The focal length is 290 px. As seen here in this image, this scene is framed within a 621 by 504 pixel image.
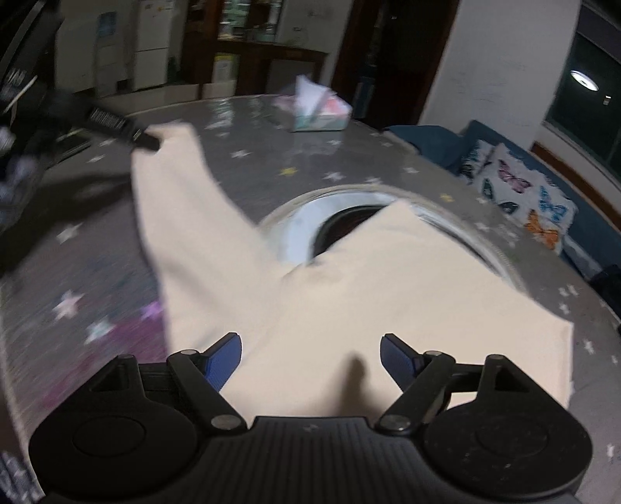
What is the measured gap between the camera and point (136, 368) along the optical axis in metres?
0.074

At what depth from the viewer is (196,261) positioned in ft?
0.668

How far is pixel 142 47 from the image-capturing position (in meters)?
2.451

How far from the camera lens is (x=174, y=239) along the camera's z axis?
0.211m

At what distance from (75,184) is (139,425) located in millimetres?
345

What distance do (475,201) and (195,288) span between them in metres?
0.466

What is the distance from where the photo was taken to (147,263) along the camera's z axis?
0.199 meters

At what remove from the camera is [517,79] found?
1.146 m

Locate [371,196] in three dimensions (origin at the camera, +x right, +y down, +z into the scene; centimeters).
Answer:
(7.7, -9.1, 35.1)

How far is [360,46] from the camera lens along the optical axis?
6.270 ft

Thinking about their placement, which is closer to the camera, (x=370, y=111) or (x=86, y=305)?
(x=86, y=305)

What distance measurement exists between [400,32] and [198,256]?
288.2 centimetres

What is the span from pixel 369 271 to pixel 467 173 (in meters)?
1.482

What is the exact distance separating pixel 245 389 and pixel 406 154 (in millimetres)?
516

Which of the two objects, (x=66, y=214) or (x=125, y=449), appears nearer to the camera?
(x=125, y=449)

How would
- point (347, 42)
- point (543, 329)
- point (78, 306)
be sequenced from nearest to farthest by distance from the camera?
point (78, 306) → point (543, 329) → point (347, 42)

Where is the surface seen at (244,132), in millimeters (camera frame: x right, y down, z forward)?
(-105, -218, 419)

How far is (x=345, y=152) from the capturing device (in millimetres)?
436

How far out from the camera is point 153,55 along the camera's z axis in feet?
8.736

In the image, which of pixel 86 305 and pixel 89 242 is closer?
pixel 86 305

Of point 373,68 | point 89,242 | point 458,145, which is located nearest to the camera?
point 89,242

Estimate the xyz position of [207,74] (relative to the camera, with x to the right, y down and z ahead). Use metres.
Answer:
(-1.408, -2.677, 3.128)

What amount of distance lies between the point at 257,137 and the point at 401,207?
0.809ft
